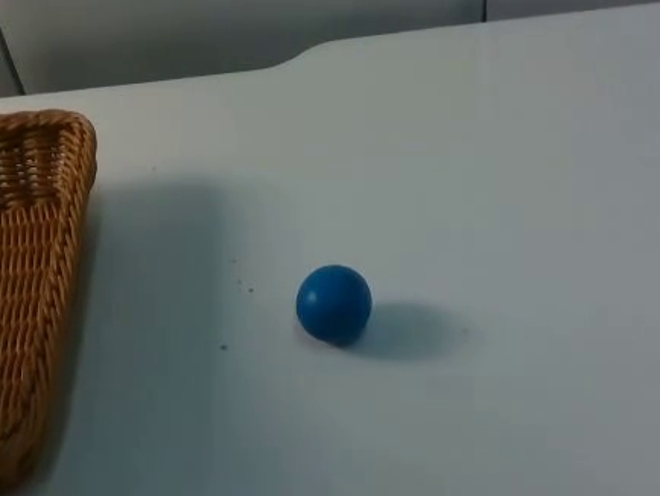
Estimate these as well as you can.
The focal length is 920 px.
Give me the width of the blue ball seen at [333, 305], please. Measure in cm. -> 4.1 cm
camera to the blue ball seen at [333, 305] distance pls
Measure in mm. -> 509 mm
